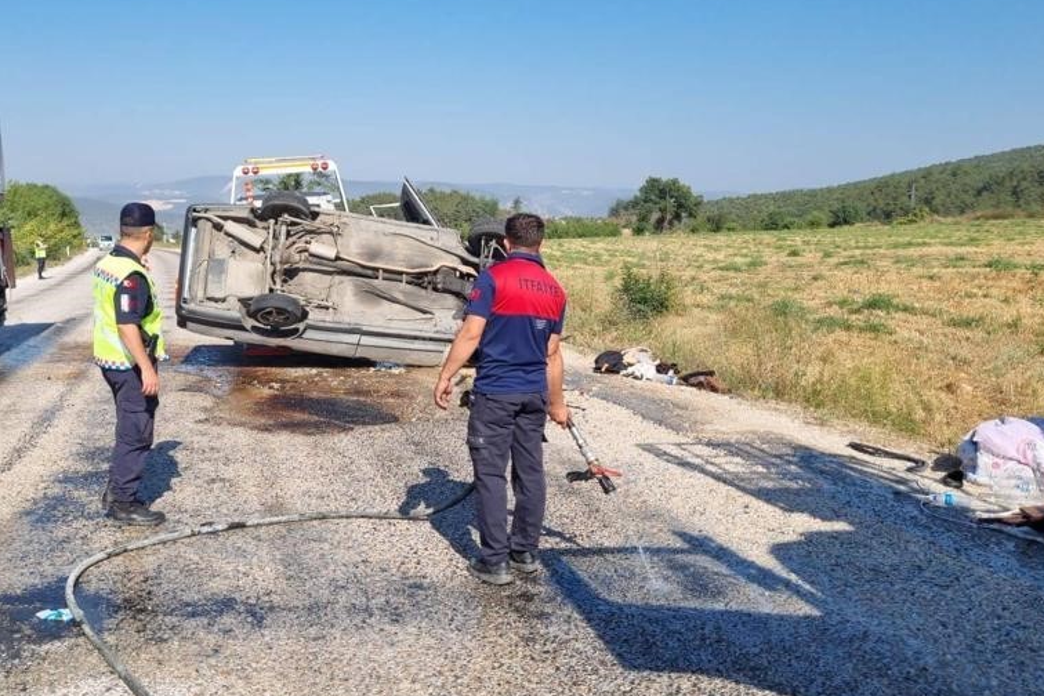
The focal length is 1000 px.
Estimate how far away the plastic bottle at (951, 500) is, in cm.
590.2
